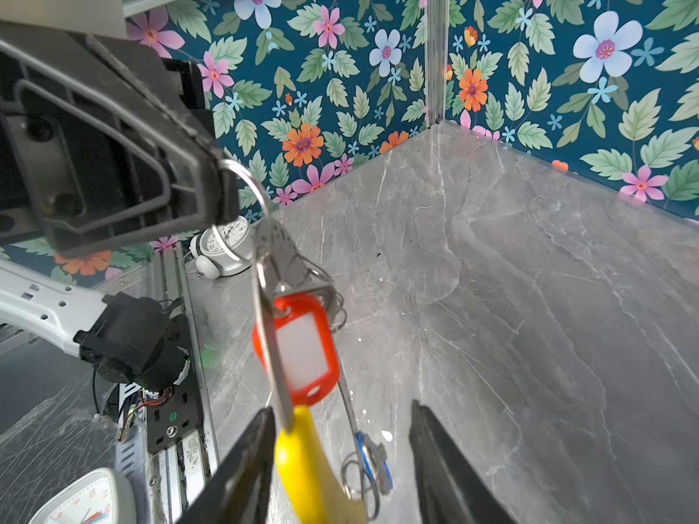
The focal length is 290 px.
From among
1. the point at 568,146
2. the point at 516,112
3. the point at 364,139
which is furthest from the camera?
the point at 364,139

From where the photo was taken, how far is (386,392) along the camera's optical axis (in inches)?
14.75

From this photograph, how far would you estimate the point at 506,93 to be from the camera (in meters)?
0.62

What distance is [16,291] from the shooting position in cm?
30.4

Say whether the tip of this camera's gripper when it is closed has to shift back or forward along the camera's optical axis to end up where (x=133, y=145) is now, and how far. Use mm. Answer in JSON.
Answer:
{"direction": "back", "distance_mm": 26}

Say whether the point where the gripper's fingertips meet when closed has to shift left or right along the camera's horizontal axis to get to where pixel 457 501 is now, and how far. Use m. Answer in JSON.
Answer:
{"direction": "right", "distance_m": 0.024}

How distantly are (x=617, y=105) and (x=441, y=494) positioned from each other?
2.098 feet

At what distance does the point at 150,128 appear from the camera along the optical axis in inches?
2.59

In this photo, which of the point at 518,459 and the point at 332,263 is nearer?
the point at 518,459

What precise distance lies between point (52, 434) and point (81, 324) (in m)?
0.23

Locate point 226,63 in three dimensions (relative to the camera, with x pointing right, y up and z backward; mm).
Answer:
(-231, 348, -533)

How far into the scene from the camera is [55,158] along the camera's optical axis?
0.09m

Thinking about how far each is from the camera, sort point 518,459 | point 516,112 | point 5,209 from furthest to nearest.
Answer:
point 516,112 > point 518,459 > point 5,209

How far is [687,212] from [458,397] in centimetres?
45.6

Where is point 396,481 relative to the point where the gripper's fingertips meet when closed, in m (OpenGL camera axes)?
(0.013, 0.003, 0.030)

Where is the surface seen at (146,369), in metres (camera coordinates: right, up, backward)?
(-0.263, -0.130, -0.379)

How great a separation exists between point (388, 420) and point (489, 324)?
0.18m

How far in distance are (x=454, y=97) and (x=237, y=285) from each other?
674mm

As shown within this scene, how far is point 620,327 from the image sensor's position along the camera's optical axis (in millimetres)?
370

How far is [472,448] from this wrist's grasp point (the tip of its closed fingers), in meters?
0.30

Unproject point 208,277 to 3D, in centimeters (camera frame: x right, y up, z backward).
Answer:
(-26.5, -2.7, -54.9)

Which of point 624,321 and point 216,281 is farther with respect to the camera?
point 216,281

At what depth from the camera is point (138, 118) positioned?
6.7 cm

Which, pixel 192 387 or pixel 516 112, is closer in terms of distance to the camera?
pixel 192 387

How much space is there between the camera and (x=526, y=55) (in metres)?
0.55

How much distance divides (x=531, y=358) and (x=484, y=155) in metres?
0.43

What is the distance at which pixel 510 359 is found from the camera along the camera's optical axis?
0.37 m
